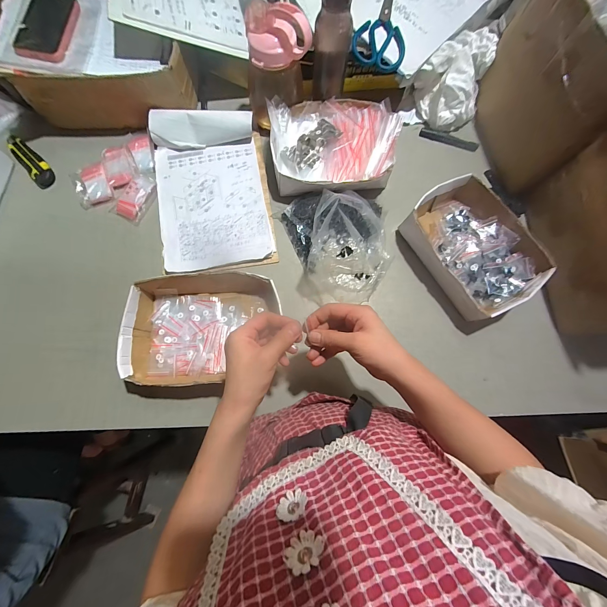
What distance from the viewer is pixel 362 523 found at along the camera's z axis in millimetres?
193

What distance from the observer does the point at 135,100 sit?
536mm

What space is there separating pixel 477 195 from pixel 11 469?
109.0 cm

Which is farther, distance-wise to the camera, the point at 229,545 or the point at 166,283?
the point at 166,283

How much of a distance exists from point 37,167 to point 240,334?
0.59 m

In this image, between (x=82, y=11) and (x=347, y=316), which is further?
(x=82, y=11)

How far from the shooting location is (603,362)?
686mm

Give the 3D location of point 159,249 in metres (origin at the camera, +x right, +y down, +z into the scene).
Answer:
(-0.282, -0.106, 0.531)

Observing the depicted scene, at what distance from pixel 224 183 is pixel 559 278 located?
2.319 ft

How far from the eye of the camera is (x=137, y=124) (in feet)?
1.92

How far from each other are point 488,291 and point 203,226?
22.30 inches

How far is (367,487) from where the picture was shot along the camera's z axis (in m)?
0.21

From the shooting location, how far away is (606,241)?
0.44 m

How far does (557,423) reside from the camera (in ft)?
2.19

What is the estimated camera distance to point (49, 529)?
0.62 m

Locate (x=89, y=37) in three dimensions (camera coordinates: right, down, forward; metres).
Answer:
(-0.401, -0.497, 0.508)

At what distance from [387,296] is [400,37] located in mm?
532

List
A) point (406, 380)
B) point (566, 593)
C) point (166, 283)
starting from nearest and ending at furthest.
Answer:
point (566, 593) < point (406, 380) < point (166, 283)

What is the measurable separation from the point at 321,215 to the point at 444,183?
0.26 metres

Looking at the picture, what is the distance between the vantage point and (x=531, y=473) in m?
0.27

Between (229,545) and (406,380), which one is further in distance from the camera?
(406,380)

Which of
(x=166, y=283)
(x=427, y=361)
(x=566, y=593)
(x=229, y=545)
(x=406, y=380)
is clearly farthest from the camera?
(x=427, y=361)

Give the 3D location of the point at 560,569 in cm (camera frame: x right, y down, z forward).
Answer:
(14.8, 15.3, 15.6)
